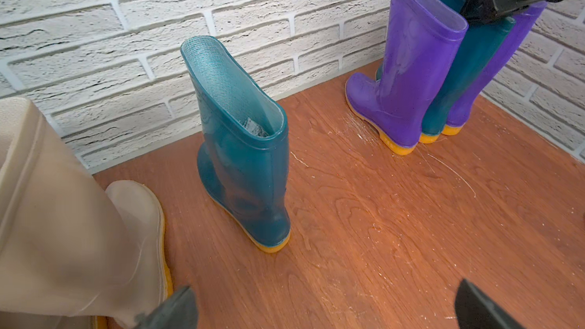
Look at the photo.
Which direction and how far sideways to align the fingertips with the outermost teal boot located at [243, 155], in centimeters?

7.9 cm to the left

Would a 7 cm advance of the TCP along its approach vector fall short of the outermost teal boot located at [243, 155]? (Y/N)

Y

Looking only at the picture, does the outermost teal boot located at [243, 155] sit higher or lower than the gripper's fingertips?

higher

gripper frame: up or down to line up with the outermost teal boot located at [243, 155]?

down

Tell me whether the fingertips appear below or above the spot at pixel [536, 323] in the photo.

above

